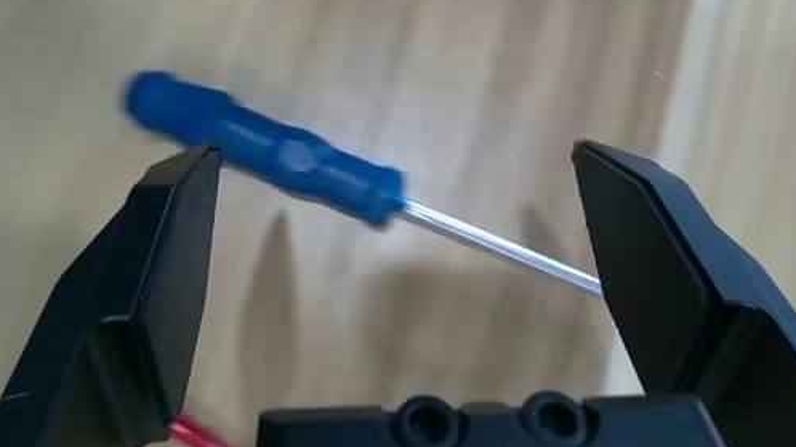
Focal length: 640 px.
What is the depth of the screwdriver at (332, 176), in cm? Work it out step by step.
Actual span ≈ 14.8 cm
Endpoints: (128, 85), (594, 294)
Span in pixels = √((594 - 128)² + (294 - 85)²) = 511 px
Depth = focal length · actual span / span in pixels = 640 · 14.8 / 511 = 18.5 cm
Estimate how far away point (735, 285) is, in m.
0.083
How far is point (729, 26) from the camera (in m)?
0.198
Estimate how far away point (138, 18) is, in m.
0.207
